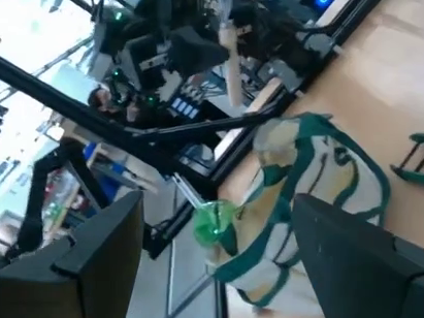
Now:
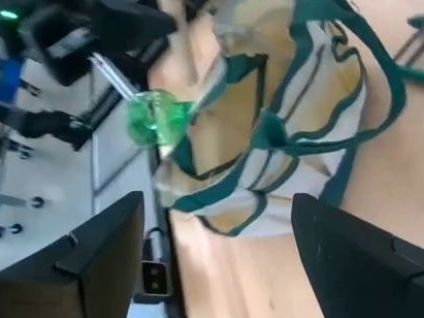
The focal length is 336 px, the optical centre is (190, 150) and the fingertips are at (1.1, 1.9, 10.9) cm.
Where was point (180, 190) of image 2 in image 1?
[221, 261]
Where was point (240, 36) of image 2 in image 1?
[276, 153]
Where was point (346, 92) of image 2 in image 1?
[344, 186]
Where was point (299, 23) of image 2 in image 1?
[303, 137]
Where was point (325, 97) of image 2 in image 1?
[329, 190]
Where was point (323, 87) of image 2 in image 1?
[328, 183]
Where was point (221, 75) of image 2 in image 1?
[260, 181]
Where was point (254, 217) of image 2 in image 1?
[279, 286]
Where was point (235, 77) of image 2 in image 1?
[270, 182]
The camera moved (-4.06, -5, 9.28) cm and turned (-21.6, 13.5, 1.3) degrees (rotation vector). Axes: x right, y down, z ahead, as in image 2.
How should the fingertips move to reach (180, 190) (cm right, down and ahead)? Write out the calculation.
In image 1: (221, 261)
Lens distortion: small
Corrected for the turn = (221, 261) rotated by (21.6, -13.5, -1.3) degrees = (142, 130)
Shift in y = 130 - 190 = -60 px
Pixels from centre = 130 - 150 = -20 px
Depth = (focal length * move down - pixels from centre * move ahead) / shift = (336 * (-5) - (-20) * 9.28) / (-60) = (-1680 - (-185.6)) / (-60) = -1494.4 / (-60) = 24.9 cm
Right of the camera = (x - centre x) * depth / focal length = (180 - 190) * 24.9 / 336 = -0.7 cm
Down from the camera = (y - centre y) * depth / focal length = (190 - 150) * 24.9 / 336 = 3.0 cm
Offset = (right, down, depth) - fingertips = (-0.7, 3.0, 24.9) - (1.1, 1.9, 10.9) = (-1.8, 1.1, 14.0) cm
If I closed now, would that point be between the fingertips? no
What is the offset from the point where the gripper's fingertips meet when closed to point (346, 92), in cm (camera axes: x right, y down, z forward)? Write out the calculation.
In image 1: (344, 186)
Lens distortion: small
Corrected for the turn = (344, 186) rotated by (21.6, -13.5, -1.3) degrees = (258, 56)
Shift in x = 258 - 346 = -88 px
Pixels from centre = 258 - 190 = 68 px
Depth = (focal length * move right - pixels from centre * move ahead) / shift = (336 * (-4.06) - 68 * 9.28) / (-88) = (-1364.16 - 631.04) / (-88) = -1995.2 / (-88) = 22.7 cm
Right of the camera = (x - centre x) * depth / focal length = (346 - 190) * 22.7 / 336 = 10.5 cm
Down from the camera = (y - centre y) * depth / focal length = (92 - 150) * 22.7 / 336 = -3.9 cm
Offset = (right, down, depth) - fingertips = (10.5, -3.9, 22.7) - (1.1, 1.9, 10.9) = (9.4, -5.8, 11.8) cm
If I closed now, would that point be between the fingertips? no
